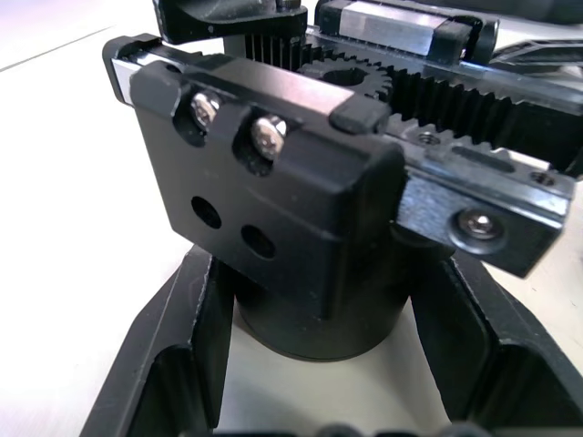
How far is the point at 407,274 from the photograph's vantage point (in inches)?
2.65

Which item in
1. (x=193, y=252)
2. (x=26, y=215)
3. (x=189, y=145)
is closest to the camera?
(x=189, y=145)

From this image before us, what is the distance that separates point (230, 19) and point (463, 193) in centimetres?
5.3

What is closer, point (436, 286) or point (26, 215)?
point (436, 286)

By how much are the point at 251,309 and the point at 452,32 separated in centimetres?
6.7

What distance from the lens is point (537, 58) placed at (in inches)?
7.97

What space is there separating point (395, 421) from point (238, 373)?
37mm

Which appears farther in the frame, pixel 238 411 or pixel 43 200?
pixel 43 200

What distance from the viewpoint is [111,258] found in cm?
10.7

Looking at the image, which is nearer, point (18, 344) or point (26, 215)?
point (18, 344)

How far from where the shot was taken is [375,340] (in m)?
0.087

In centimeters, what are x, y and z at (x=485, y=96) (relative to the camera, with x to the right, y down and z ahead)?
(3.1, -1.9, 5.7)

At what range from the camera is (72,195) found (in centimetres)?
12.7

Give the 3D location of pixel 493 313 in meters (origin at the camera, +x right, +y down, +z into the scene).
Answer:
(0.034, 0.016, 0.061)

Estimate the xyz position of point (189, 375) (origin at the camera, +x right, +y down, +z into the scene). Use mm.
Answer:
(-17, 26, 60)

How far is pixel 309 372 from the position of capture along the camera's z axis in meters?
0.086

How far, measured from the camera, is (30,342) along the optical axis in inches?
3.48

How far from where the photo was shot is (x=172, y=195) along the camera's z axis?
0.061m

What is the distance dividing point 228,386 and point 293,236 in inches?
2.09

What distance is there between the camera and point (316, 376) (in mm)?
85

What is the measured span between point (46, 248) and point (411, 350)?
10.9 centimetres

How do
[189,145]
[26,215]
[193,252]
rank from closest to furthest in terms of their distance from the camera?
[189,145], [193,252], [26,215]

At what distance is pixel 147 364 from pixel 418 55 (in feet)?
0.232
